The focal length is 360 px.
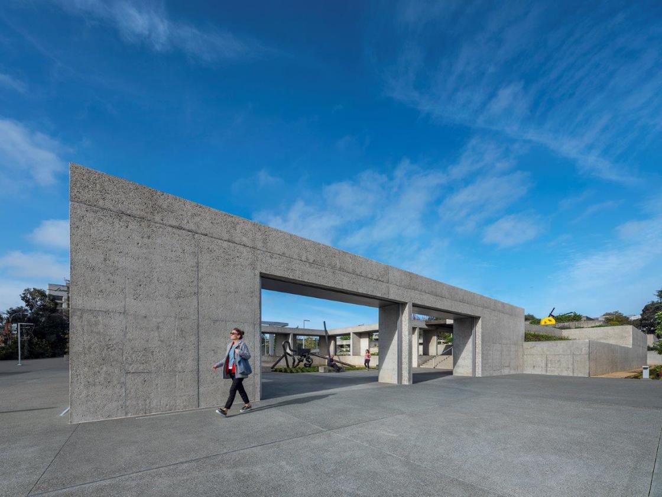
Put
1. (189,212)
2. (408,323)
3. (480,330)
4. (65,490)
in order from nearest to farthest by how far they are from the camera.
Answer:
(65,490), (189,212), (408,323), (480,330)

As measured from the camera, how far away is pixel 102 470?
3822 millimetres

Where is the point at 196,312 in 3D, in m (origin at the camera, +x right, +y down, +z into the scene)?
(-2.78, 1.32, 7.44)

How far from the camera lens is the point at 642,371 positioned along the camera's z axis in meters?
18.6

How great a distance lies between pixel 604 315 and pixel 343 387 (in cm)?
7950

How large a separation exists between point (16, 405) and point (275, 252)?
6.26 m

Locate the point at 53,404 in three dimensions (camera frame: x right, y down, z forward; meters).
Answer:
(-5.97, 3.35, 7.73)

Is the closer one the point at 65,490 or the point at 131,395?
the point at 65,490

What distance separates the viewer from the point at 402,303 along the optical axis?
13352 millimetres

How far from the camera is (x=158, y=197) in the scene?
281 inches

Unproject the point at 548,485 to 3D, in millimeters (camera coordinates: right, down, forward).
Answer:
(2260, 2463, 3736)

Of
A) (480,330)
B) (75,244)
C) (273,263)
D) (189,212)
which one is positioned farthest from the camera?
(480,330)

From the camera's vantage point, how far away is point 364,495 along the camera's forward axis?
338 centimetres

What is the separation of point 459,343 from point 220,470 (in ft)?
53.7

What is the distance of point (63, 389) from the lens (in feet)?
33.4

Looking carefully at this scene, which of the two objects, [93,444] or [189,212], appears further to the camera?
[189,212]

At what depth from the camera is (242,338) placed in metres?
8.02

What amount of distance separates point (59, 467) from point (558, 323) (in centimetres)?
4932

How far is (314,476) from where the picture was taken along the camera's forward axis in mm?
3797

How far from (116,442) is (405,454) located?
3.83m

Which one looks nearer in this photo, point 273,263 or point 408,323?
point 273,263

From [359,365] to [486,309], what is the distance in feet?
60.3

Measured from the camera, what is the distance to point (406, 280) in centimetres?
1337
